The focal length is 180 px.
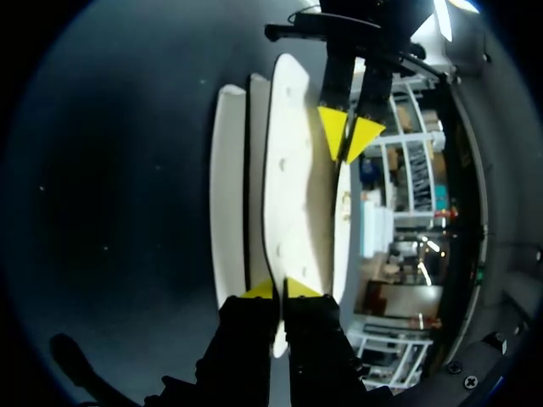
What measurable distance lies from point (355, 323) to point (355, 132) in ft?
11.50

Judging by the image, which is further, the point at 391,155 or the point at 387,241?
the point at 391,155

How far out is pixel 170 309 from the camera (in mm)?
88

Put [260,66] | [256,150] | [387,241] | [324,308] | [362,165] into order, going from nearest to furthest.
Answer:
[324,308], [256,150], [260,66], [387,241], [362,165]

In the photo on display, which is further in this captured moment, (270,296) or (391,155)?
(391,155)

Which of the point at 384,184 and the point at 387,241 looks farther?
the point at 384,184

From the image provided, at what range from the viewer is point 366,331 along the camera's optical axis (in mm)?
2266

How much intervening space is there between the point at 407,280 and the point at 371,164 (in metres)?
3.21

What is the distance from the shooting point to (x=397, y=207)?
228.6 centimetres

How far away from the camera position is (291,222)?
104mm

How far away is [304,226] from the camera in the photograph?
116 millimetres

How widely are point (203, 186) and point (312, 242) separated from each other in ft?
0.28

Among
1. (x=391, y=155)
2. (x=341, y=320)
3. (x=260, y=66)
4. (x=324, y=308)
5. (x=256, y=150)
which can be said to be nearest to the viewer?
(x=324, y=308)

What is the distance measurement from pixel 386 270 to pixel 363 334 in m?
2.18

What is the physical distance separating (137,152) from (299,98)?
106 mm

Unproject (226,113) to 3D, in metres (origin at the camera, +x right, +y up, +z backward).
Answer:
(-0.041, 0.077, -0.124)

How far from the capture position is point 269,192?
8.5cm

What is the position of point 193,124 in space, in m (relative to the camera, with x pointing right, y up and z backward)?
(-0.060, 0.060, -0.105)

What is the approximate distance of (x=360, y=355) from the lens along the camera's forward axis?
2.25 meters

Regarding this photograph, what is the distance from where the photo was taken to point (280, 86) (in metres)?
0.08

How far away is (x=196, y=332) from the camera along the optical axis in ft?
0.33

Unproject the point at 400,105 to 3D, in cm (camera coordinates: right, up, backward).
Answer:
(228.7, 196.5, -235.3)

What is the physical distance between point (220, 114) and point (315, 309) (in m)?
0.14
